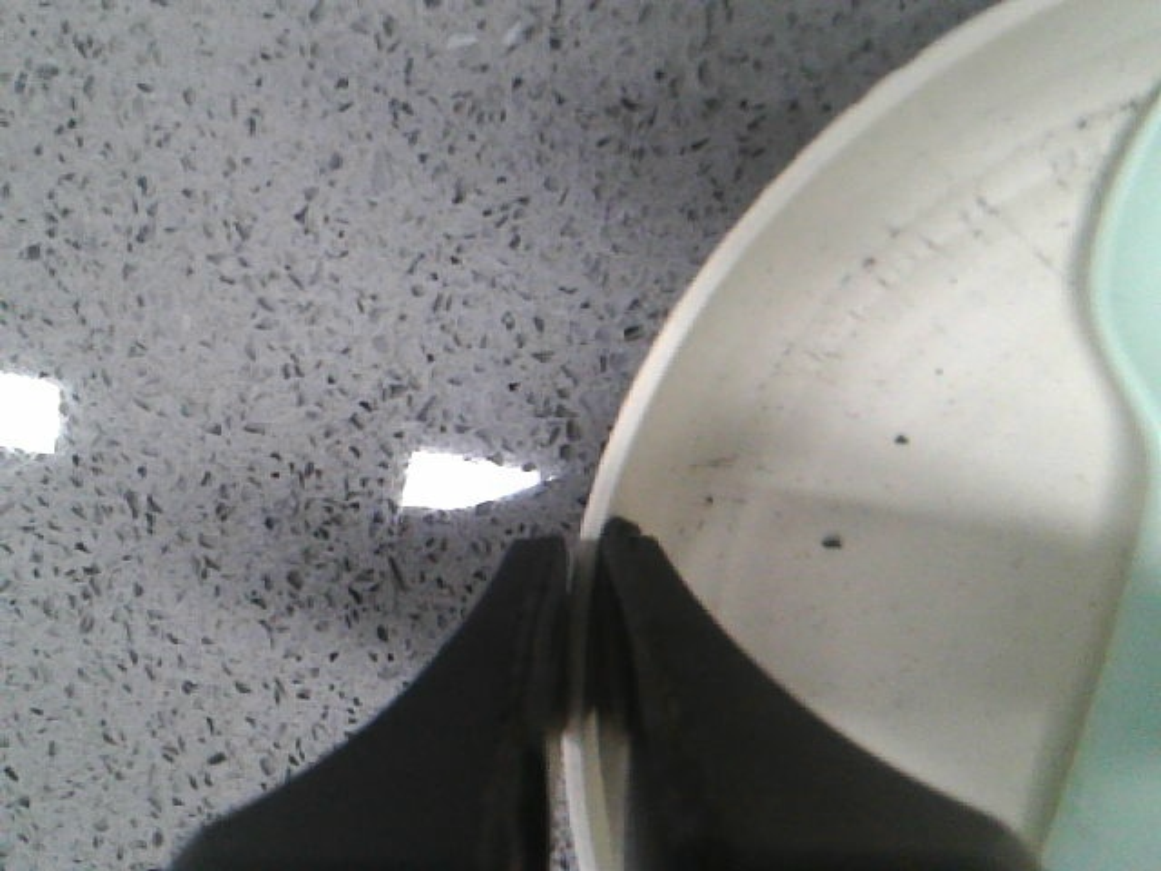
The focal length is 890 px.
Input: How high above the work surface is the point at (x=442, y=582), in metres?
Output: 0.000
